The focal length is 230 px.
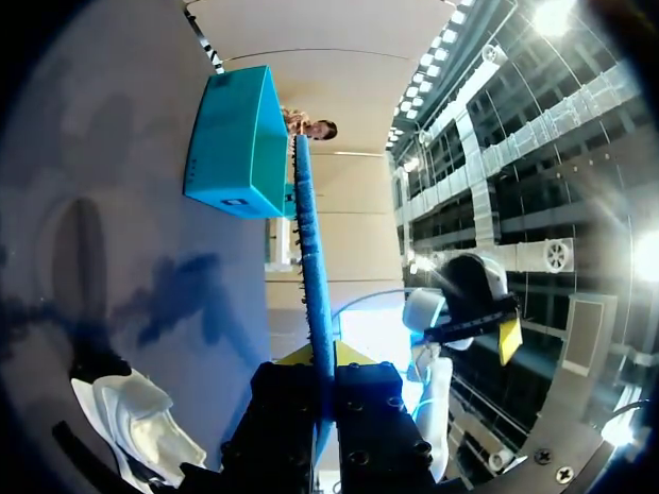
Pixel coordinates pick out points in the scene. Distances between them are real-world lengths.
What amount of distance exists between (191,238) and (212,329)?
0.731ft

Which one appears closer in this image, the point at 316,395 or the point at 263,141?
the point at 316,395

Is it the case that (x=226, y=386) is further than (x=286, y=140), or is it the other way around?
(x=286, y=140)

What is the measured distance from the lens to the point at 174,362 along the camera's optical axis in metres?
0.285

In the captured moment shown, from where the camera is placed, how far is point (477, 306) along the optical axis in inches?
8.97

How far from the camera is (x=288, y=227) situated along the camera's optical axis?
2.064 metres

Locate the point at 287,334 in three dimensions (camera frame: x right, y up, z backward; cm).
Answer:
(-42.3, -87.4, -211.4)

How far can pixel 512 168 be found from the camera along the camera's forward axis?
3256mm

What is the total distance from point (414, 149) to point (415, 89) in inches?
84.77

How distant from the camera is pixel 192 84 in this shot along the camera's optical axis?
29.7 centimetres

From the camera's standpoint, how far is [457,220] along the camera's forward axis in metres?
5.204

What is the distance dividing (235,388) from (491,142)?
5.648 meters

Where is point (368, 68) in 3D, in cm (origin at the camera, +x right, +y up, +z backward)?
(35.0, 162.4, -154.2)

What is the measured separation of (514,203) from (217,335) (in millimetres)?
5238

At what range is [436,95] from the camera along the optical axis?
4.581 m

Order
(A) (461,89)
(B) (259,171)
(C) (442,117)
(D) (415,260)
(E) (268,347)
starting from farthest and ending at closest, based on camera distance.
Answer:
(D) (415,260), (C) (442,117), (A) (461,89), (E) (268,347), (B) (259,171)

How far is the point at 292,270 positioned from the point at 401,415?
2.268 metres

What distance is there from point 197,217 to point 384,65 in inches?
81.11

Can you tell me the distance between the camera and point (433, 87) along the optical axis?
4361 millimetres

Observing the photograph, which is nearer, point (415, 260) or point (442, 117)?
point (442, 117)

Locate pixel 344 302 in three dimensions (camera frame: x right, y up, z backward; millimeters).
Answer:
(157, -562, -2237)

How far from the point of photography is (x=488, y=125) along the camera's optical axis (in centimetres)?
354.6

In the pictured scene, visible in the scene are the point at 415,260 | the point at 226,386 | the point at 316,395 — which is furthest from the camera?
the point at 415,260
